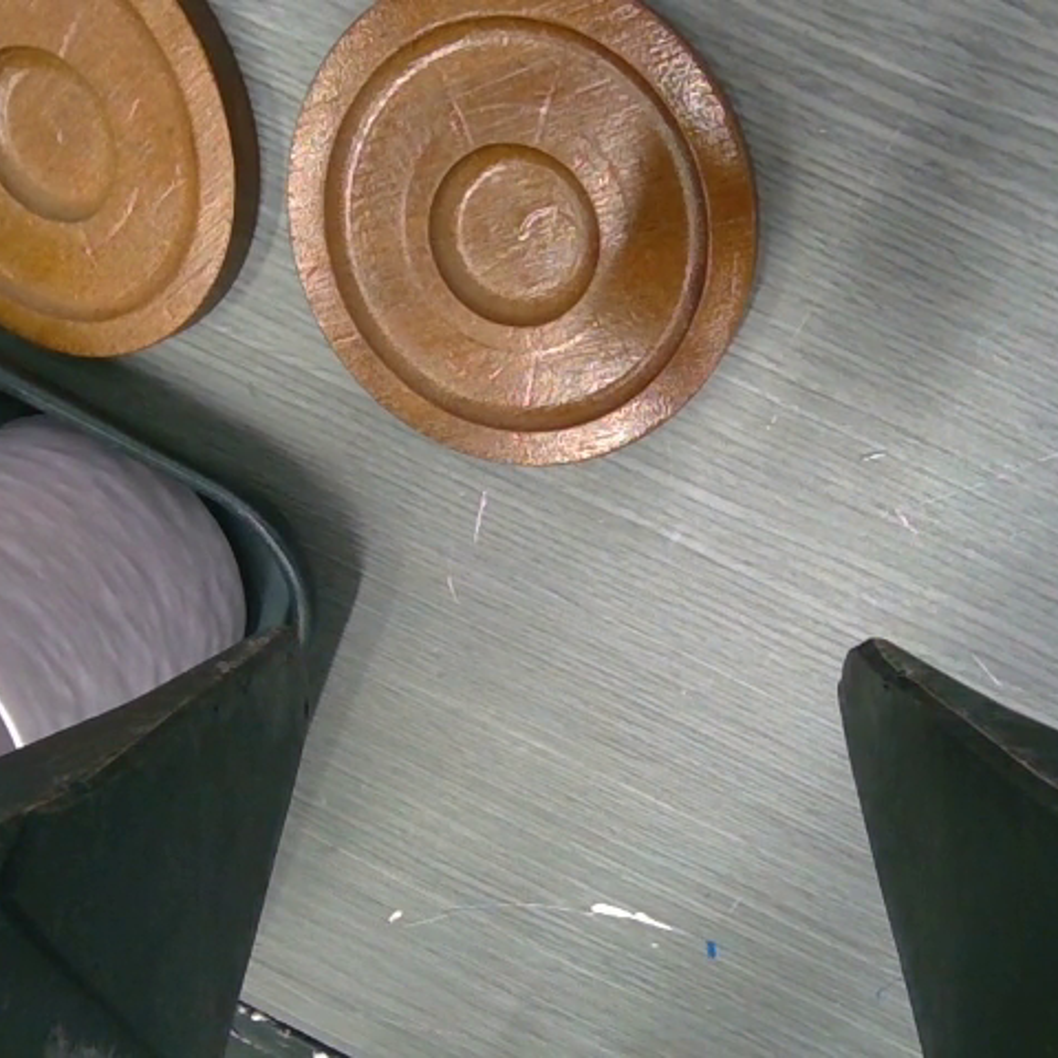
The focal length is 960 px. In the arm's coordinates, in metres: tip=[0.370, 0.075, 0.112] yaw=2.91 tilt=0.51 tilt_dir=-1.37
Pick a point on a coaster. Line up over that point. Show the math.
Coaster: pixel (527, 199)
Spot straight below the gripper: (667, 453)
Error right in the picture ≈ -0.032 m
Error up in the picture ≈ 0.060 m
Picture right, in the arm's axes = (cos(yaw), sin(yaw)) = (cos(2.91), sin(2.91)) = (-0.973, 0.230)
Picture up, in the arm's axes = (-sin(yaw), cos(yaw)) = (-0.230, -0.973)
Move = error right · picture right + error up · picture up = -0.032 · (-0.973, 0.230) + 0.060 · (-0.230, -0.973) = (0.017, -0.066) m
Target = tip + move = (0.370, 0.075) + (0.017, -0.066) = (0.387, 0.009) m
Distance to move = √(0.017² + (-0.066)²) = 0.068 m
Lined up to begin with (within 0.02 m)? 0.068 ≥ 0.02, so no
